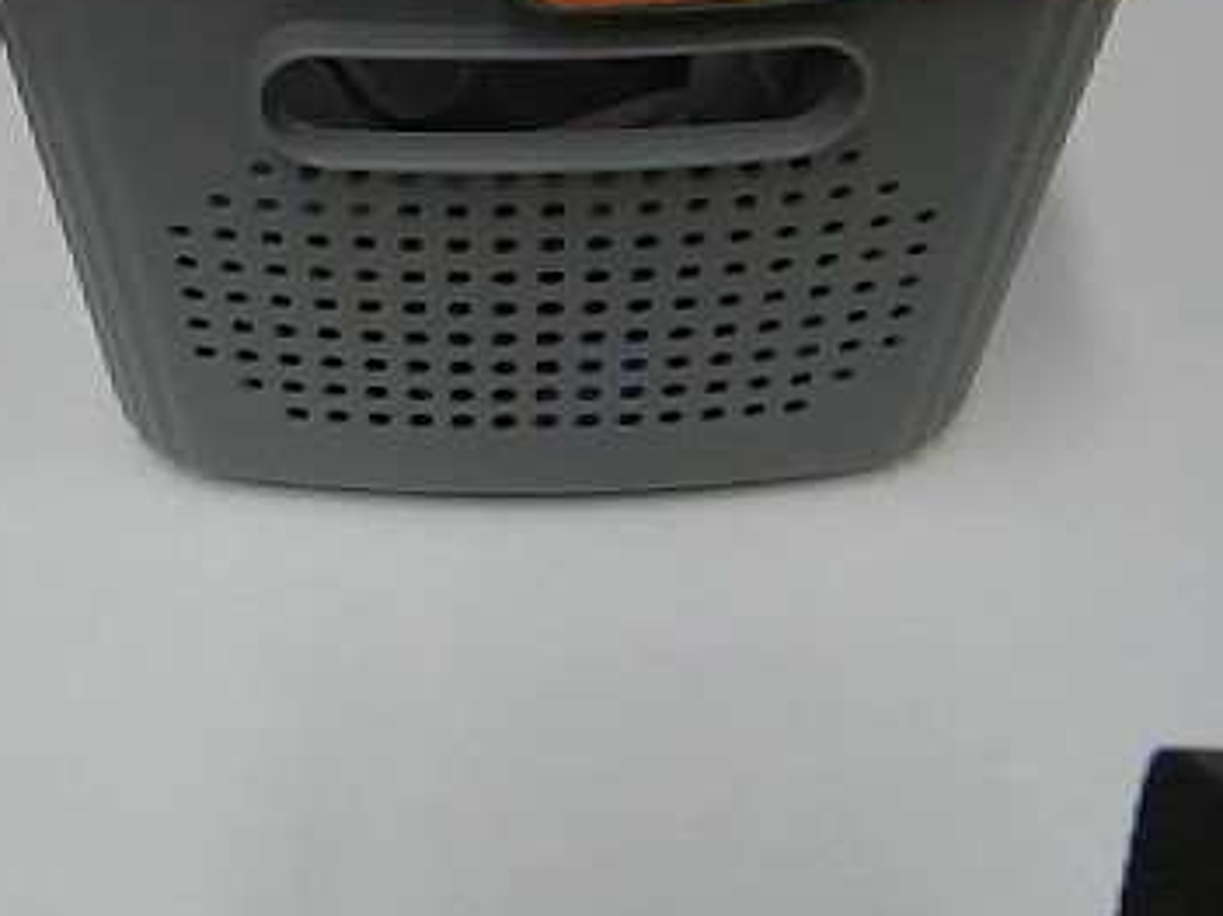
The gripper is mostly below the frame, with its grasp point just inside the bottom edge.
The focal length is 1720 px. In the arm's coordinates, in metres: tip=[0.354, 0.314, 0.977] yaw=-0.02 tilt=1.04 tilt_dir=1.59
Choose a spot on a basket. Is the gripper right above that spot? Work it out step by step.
Basket: at (559, 297)
Going straight down, the gripper lands: below the image
Error right in the image ≈ 0.018 m
Error up in the image ≈ 0.211 m
Image right, in the arm's axes = (cos(yaw), sin(yaw)) = (cos(-0.02), sin(-0.02)) = (1.000, -0.020)
Image up, in the arm's axes = (-sin(yaw), cos(yaw)) = (0.020, 1.000)
Move = error right · image right + error up · image up = 0.018 · (1.000, -0.020) + 0.211 · (0.020, 1.000) = (0.022, 0.211) m
Goal = tip + move = (0.354, 0.314) + (0.022, 0.211) = (0.376, 0.525) m
Distance to move = √(0.022² + 0.211²) = 0.212 m
Lined up (within 0.02 m)? 0.212 ≥ 0.02, so no
